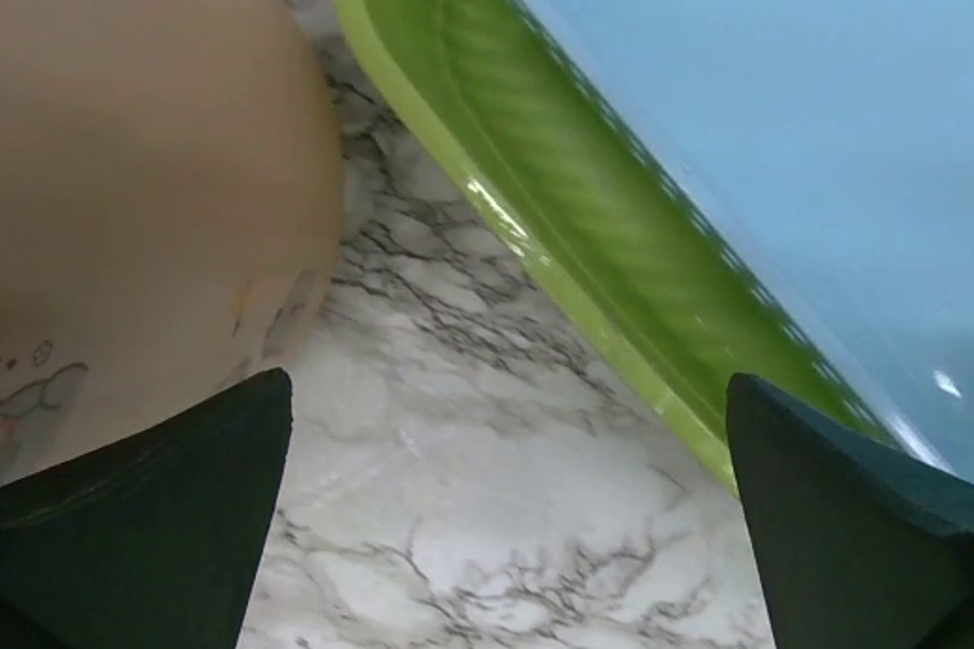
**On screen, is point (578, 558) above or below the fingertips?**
Below.

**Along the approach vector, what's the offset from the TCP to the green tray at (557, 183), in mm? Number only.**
130

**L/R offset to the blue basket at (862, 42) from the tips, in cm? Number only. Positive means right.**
+12.5

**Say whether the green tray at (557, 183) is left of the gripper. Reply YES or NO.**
NO.

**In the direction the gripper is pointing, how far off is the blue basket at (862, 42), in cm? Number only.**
16.2

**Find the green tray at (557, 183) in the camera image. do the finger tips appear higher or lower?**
Lower.

